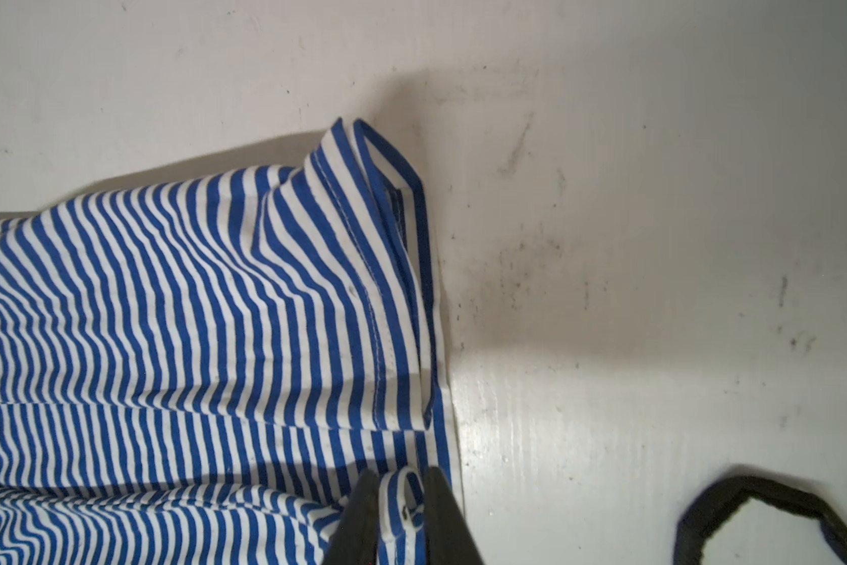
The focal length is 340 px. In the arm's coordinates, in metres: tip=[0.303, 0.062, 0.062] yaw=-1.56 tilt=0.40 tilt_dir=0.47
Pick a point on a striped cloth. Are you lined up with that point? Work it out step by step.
Striped cloth: pixel (174, 352)
Spot straight below the gripper: (409, 426)
Offset right in the image ≈ -0.114 m
Offset up in the image ≈ 0.018 m
Image right, in the arm's axes = (cos(yaw), sin(yaw)) = (cos(-1.56), sin(-1.56)) = (0.011, -1.000)
Image up, in the arm's axes = (-sin(yaw), cos(yaw)) = (1.000, 0.011)
Move = offset right * image right + offset up * image up = -0.114 * (0.011, -1.000) + 0.018 * (1.000, 0.011) = (0.017, 0.114) m
Goal = tip + move = (0.303, 0.062) + (0.017, 0.114) = (0.320, 0.176) m
Distance to move = sqrt(0.017^2 + 0.114^2) = 0.115 m
Lined up (within 0.02 m)? 0.115 >= 0.02, so no
